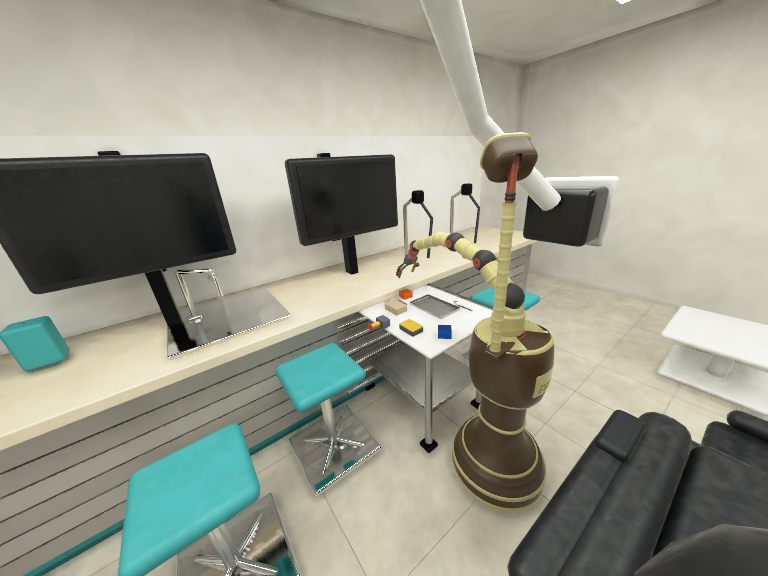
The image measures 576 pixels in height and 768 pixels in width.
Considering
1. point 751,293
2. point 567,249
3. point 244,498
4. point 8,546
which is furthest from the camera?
point 567,249

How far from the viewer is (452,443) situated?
5.997ft

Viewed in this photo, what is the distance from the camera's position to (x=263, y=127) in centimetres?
226.1

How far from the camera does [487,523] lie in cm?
151.0

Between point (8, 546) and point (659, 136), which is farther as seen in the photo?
point (659, 136)

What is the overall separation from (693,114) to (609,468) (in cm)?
390.0

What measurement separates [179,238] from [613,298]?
15.647 feet

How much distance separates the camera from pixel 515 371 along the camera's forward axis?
1.268 metres

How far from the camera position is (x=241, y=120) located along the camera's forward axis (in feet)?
7.091

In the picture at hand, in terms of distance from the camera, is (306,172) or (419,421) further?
(419,421)

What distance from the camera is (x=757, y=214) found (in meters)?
2.708

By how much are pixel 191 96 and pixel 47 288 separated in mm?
1496

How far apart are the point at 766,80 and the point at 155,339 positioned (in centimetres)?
533.5

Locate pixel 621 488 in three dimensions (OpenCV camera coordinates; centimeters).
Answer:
(72.8, 61.5, 85.3)

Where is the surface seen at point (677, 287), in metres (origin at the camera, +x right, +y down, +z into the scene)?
(3.494, -0.006, 3.311)

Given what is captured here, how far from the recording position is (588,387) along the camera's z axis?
233.7cm

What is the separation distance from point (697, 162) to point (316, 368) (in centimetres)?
429.2

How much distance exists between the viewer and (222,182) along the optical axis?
2.093 meters

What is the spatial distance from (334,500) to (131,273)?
1768 millimetres

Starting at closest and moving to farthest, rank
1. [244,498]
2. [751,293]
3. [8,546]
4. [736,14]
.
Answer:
[244,498] → [8,546] → [736,14] → [751,293]

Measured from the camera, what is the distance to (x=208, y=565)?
139.5 centimetres

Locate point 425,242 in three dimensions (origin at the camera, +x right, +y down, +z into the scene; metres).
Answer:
(0.268, -0.293, 1.794)
